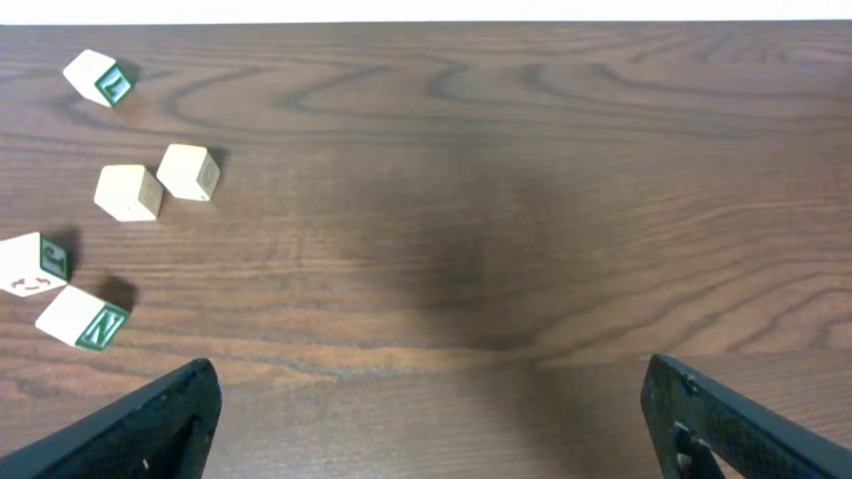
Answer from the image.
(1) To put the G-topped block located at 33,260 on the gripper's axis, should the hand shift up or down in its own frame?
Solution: For pointing at the G-topped block located at 33,260, the required vertical shift in the gripper's own frame is down.
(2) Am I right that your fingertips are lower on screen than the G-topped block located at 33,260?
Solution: Yes.
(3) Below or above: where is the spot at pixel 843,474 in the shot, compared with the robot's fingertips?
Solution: The spot at pixel 843,474 appears below the robot's fingertips in the shot.
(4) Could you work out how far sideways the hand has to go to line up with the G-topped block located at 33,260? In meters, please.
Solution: 0.262 m to the left to line up with the G-topped block located at 33,260.
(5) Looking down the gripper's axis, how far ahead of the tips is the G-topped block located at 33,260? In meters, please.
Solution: About 0.181 m, forward only.
